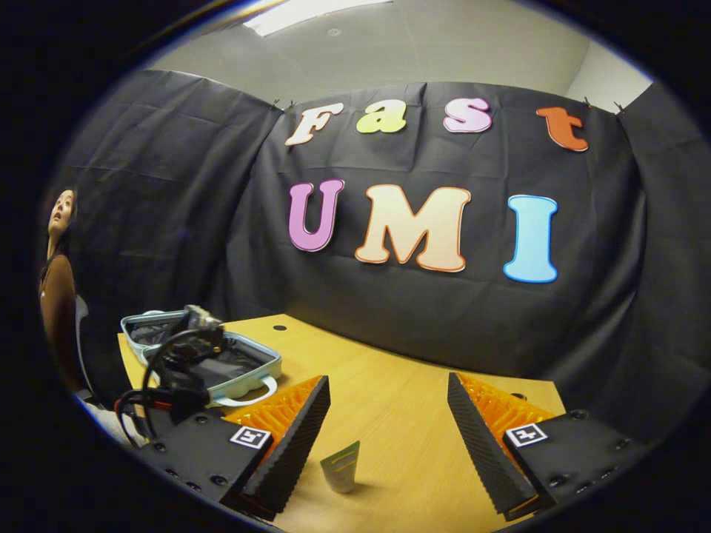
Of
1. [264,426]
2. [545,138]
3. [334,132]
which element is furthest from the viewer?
[334,132]

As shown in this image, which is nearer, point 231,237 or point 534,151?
point 534,151

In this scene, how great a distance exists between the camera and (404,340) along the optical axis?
0.710 metres

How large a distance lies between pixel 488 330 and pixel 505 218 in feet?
1.274

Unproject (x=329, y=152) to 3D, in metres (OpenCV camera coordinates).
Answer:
(-0.129, -0.553, 0.909)

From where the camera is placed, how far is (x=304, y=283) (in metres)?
0.905

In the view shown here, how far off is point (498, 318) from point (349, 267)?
1.699ft

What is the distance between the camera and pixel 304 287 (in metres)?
0.904

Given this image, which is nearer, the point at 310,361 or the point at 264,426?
the point at 264,426

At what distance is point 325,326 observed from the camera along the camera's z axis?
85.7 centimetres

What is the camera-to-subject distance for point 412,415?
1.310ft

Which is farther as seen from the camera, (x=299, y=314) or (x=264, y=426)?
(x=299, y=314)

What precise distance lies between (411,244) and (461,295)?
0.770 feet

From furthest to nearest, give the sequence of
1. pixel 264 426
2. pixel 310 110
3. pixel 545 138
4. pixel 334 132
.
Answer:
pixel 310 110
pixel 334 132
pixel 545 138
pixel 264 426

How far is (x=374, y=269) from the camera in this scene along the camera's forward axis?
773mm

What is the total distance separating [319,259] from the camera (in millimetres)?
876

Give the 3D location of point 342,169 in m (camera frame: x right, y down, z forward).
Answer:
(-0.062, -0.431, 0.861)

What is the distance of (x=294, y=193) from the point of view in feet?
3.024

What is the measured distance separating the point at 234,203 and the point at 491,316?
4.054 ft

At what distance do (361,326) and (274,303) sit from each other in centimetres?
43.5

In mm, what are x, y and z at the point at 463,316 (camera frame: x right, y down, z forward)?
(313, 168, 630)

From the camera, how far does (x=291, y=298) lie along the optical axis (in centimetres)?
93.7

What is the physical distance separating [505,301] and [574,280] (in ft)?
0.800
